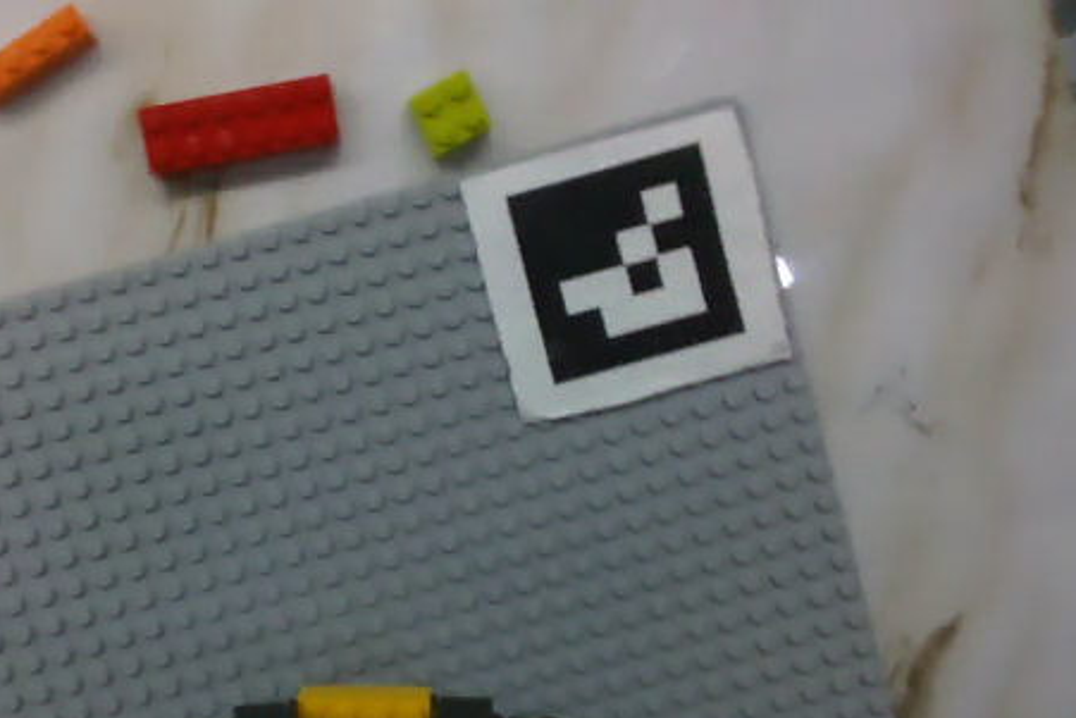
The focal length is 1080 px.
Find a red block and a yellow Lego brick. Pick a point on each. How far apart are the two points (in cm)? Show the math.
Red block: at (266, 120), depth ≈ 26.6 cm
Yellow Lego brick: at (447, 106), depth ≈ 26.8 cm
Offset in the image plane ≈ 4.5 cm
Depth offset = 26.8 - 26.6 = 0.2 cm
Distance = √(offset in the image plane² + depth offset²) = √(4.5² + 0.2²) = 4.5 cm
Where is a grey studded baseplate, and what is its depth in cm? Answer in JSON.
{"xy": [175, 490], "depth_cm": 27.7}
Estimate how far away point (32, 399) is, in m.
0.278
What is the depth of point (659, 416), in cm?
28.0
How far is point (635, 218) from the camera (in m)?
0.275
